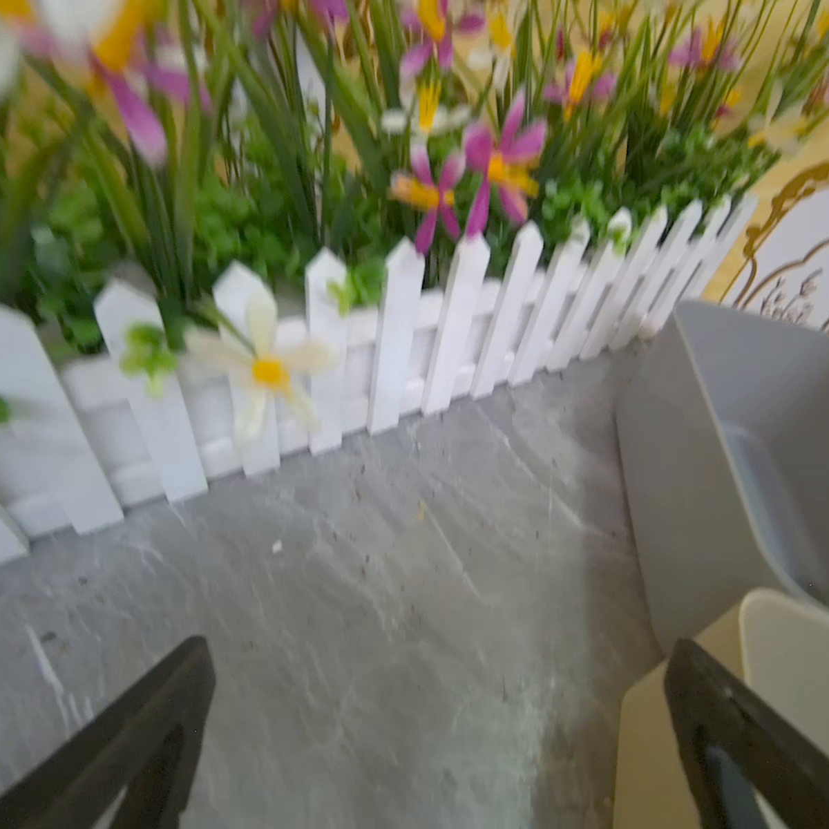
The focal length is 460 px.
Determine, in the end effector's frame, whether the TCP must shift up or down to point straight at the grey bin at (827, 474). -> down
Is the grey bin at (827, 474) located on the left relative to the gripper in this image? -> no
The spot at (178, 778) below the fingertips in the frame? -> yes
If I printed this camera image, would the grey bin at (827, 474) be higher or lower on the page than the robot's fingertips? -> higher
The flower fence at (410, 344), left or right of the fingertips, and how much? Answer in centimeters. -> 1.1 centimeters left
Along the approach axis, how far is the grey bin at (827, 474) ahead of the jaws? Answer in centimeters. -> ~19.2 centimeters
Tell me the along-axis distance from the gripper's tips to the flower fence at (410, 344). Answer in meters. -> ~0.172 meters
